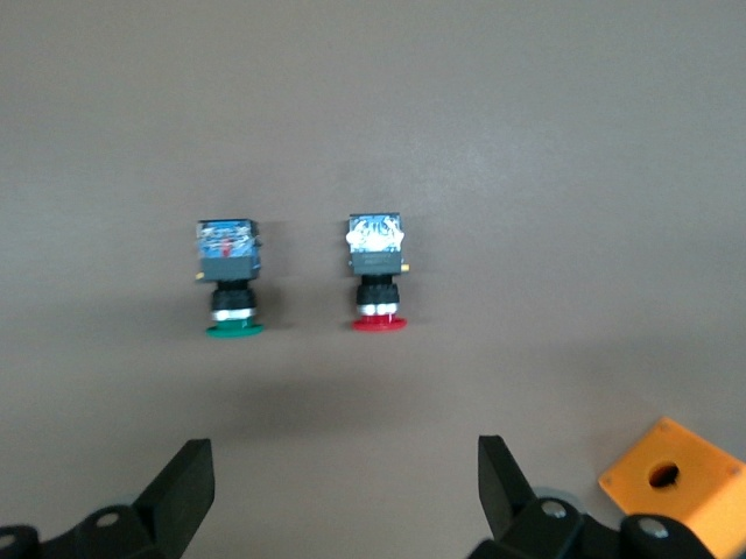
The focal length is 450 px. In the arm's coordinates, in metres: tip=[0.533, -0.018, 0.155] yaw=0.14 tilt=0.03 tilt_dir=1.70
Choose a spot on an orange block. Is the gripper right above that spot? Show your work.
Orange block: pixel (670, 483)
Spot straight below the gripper: (358, 345)
Gap right in the image: about 0.204 m
Gap up in the image: about -0.086 m
Image right, in the arm's axes = (cos(yaw), sin(yaw)) = (cos(0.14), sin(0.14)) = (0.990, 0.140)
Image up, in the arm's axes = (-sin(yaw), cos(yaw)) = (-0.140, 0.990)
Move = gap right * image right + gap up * image up = 0.204 * (0.990, 0.140) + (-0.086) * (-0.140, 0.990) = (0.214, -0.057) m
Target = tip + move = (0.533, -0.018) + (0.214, -0.057) = (0.747, -0.075) m
Length of the move = sqrt(0.214^2 + (-0.057)^2) = 0.221 m
Lined up (within 0.02 m)? 0.221 >= 0.02, so no
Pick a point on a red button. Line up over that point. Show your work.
Red button: pixel (378, 274)
Spot straight below the gripper: (358, 345)
Gap right in the image: about 0.014 m
Gap up in the image: about 0.054 m
Image right, in the arm's axes = (cos(yaw), sin(yaw)) = (cos(0.14), sin(0.14)) = (0.990, 0.140)
Image up, in the arm's axes = (-sin(yaw), cos(yaw)) = (-0.140, 0.990)
Move = gap right * image right + gap up * image up = 0.014 * (0.990, 0.140) + 0.054 * (-0.140, 0.990) = (0.006, 0.055) m
Target = tip + move = (0.533, -0.018) + (0.006, 0.055) = (0.539, 0.037) m
Length of the move = sqrt(0.006^2 + 0.055^2) = 0.055 m
Already lined up (within 0.02 m)? 0.055 >= 0.02, so no
